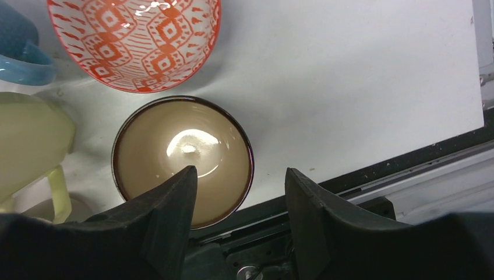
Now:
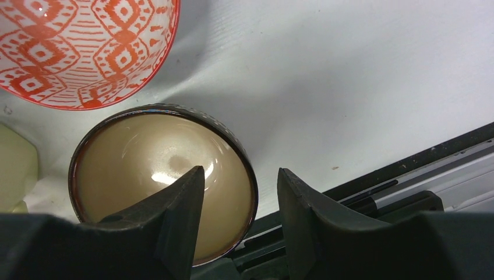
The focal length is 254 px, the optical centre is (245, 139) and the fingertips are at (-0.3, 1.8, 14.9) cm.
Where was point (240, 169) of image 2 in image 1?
[243, 157]
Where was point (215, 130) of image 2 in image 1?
[232, 121]
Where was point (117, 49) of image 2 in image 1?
[160, 57]
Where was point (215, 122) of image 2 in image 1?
[231, 116]
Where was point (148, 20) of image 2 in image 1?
[187, 39]
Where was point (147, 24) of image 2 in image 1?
[186, 42]
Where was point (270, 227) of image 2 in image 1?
[255, 220]
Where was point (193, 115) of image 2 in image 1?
[217, 107]
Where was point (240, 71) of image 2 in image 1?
[246, 84]
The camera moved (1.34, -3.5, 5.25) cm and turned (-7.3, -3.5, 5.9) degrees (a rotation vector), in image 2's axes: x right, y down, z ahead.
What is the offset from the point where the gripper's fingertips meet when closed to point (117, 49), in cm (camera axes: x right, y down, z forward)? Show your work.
In image 1: (160, 57)
Lens distortion: small
Without the rotation = (160, 57) rotated by (7.3, 3.5, -5.9) degrees = (163, 31)
Shift in x = 163 − 117 = 46 px
Pixels from centre = 163 − 245 = -82 px
Depth = (focal length × move right − pixels from centre × move ahead) ÷ shift = (254 × 1.34 − (-82) × 5.25) ÷ 46 = (340.36 − (-430.5)) ÷ 46 = 770.86 ÷ 46 = 16.8 cm
Right of the camera = (x − centre x) × depth ÷ focal length = (117 − 245) × 16.8 ÷ 254 = -8.5 cm
Down from the camera = (y − centre y) × depth ÷ focal length = (49 − 139) × 16.8 ÷ 254 = -6.0 cm
Offset = (right, down, depth) − fingertips = (-8.5, -6.0, 16.8) − (-0.3, 1.8, 14.9) = (-8.2, -7.8, 1.9) cm
Would the fingertips close on that exact spot? no
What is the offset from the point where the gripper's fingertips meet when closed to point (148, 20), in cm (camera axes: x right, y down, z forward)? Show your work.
In image 1: (187, 39)
Lens distortion: small
Without the rotation = (187, 39) rotated by (7.3, 3.5, -5.9) degrees = (188, 7)
Shift in x = 188 − 148 = 40 px
Pixels from centre = 188 − 245 = -57 px
Depth = (focal length × move right − pixels from centre × move ahead) ÷ shift = (254 × 1.34 − (-57) × 5.25) ÷ 40 = (340.36 − (-299.25)) ÷ 40 = 639.61 ÷ 40 = 16.0 cm
Right of the camera = (x − centre x) × depth ÷ focal length = (148 − 245) × 16.0 ÷ 254 = -6.1 cm
Down from the camera = (y − centre y) × depth ÷ focal length = (20 − 139) × 16.0 ÷ 254 = -7.5 cm
Offset = (right, down, depth) − fingertips = (-6.1, -7.5, 16.0) − (-0.3, 1.8, 14.9) = (-5.8, -9.3, 1.1) cm
Would the fingertips close on that exact spot? no
